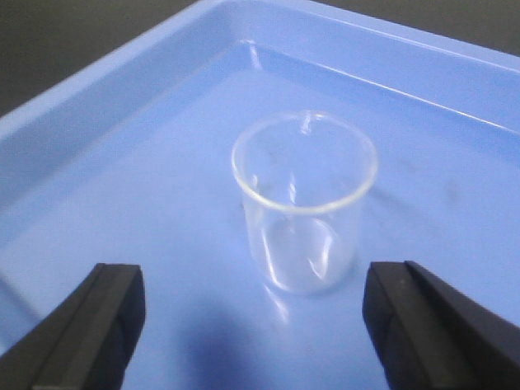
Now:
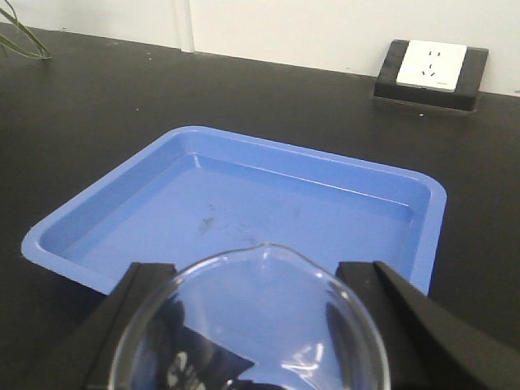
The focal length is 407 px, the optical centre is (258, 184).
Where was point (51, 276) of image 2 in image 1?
out of view
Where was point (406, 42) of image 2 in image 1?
out of view
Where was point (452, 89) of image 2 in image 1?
out of view
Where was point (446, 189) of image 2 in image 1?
out of view
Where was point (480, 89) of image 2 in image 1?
out of view
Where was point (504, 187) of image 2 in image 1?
out of view
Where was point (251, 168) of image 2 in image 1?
[355, 80]
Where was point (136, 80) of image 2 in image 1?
out of view
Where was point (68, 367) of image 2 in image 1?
on the gripper
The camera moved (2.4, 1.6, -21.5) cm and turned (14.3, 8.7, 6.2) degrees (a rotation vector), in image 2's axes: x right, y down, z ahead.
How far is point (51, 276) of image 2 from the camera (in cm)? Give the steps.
Match in image 1: out of view, so can't triangulate
Depth ≈ 35.3 cm
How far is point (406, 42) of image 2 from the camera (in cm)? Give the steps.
Match in image 1: out of view, so can't triangulate
Depth ≈ 66.7 cm
